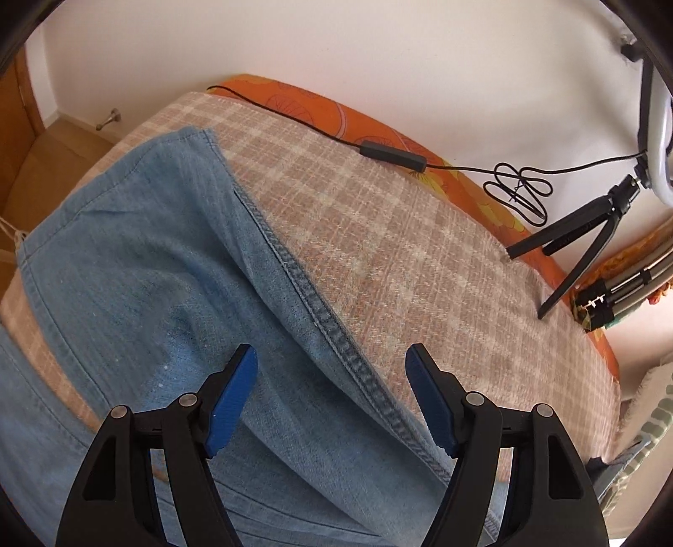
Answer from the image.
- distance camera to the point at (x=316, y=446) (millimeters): 119
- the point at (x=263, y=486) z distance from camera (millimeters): 103
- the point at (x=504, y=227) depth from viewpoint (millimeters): 257
